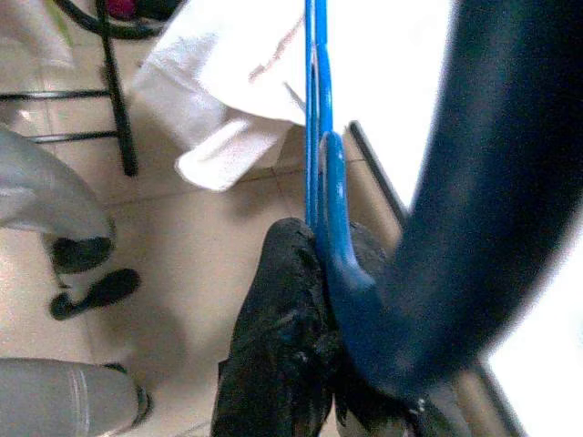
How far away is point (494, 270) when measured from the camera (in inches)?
1.90

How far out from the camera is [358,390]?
61 mm

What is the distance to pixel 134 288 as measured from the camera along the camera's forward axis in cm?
74.7

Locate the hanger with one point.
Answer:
(316, 109)

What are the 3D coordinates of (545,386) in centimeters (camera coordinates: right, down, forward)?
(14.0, 9.4, 20.0)

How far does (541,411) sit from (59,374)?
0.381 meters

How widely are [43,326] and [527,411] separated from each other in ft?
2.711

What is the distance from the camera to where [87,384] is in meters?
0.378

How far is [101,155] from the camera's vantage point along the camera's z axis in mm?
919

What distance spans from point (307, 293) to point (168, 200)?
90.9 cm

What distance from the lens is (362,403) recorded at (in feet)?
0.199

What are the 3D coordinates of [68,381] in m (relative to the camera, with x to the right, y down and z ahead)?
(-0.209, 0.160, 0.354)

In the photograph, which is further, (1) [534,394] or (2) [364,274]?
(1) [534,394]

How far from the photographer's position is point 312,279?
6.4cm

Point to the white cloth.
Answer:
[228,82]

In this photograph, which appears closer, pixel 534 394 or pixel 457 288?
pixel 457 288

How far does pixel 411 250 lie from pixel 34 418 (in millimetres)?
376

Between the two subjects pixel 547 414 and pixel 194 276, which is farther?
pixel 194 276

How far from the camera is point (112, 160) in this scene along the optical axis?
92.0cm
